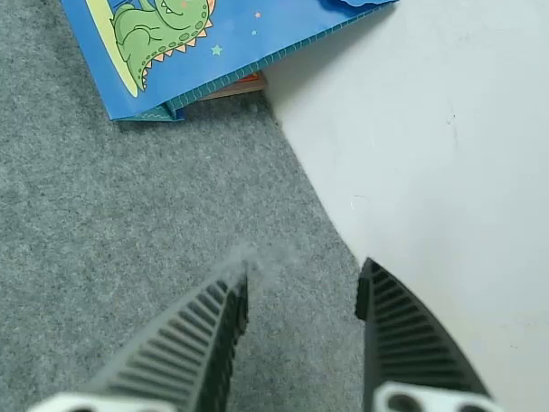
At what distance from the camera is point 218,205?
40.8 cm

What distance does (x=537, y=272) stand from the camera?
1.166ft

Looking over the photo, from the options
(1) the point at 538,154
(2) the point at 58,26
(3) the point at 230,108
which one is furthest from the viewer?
(3) the point at 230,108

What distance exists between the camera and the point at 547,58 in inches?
11.94

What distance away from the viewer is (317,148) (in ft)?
1.56

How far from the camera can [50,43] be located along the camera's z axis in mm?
368

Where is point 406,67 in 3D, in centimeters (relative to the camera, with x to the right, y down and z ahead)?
(12.1, -12.7, 37.6)

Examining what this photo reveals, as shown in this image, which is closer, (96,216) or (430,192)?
(96,216)

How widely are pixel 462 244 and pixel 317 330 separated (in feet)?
0.55

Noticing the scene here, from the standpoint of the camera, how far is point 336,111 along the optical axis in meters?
0.44

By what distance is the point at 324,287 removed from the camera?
17.65 inches

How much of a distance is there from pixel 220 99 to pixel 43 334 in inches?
11.33

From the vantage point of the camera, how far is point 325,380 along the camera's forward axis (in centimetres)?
40.8

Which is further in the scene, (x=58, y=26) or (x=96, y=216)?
(x=58, y=26)

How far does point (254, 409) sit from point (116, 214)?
8.17 inches

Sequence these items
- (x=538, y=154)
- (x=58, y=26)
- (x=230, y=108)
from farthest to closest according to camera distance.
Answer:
(x=230, y=108) → (x=58, y=26) → (x=538, y=154)

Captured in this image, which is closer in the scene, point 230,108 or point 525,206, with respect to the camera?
point 525,206

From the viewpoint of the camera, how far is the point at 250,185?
44.1cm

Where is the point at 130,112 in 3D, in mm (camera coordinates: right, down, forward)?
(-123, -80, 353)

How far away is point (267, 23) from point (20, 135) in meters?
0.22

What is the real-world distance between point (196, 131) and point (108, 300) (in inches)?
7.44

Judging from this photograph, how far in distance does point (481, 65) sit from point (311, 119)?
0.606ft

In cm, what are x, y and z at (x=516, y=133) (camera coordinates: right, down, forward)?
(19.7, -5.9, 33.3)
